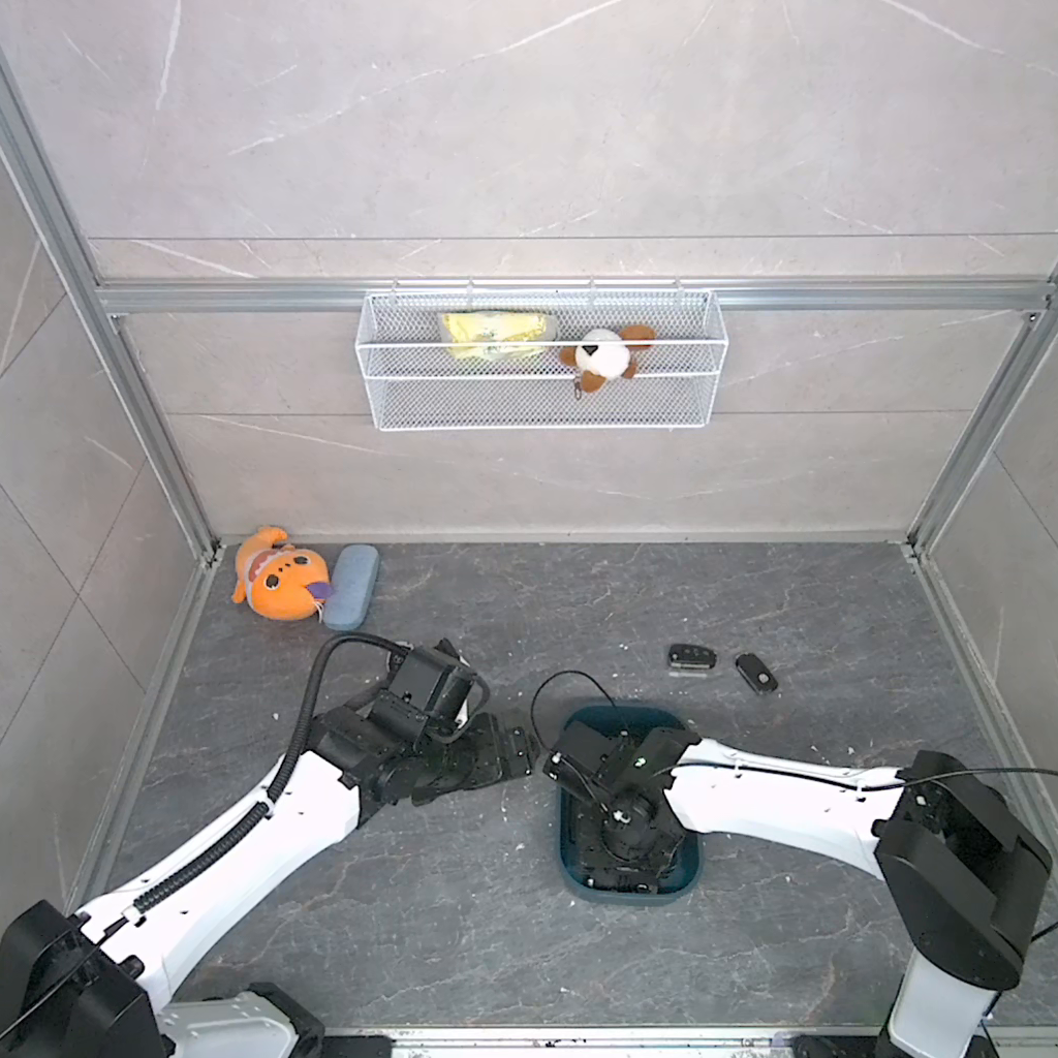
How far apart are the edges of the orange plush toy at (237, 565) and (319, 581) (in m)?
0.127
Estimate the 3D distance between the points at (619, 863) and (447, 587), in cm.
54.5
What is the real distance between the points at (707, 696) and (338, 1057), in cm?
61.7
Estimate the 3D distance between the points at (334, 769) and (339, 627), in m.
0.576
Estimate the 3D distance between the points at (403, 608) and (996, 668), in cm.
88.6
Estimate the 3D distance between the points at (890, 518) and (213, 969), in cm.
117.7
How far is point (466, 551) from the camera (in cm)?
121.9
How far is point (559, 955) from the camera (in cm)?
83.0
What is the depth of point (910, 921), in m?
0.488
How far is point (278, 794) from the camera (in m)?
0.515
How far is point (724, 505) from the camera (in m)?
1.218
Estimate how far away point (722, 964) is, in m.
0.823
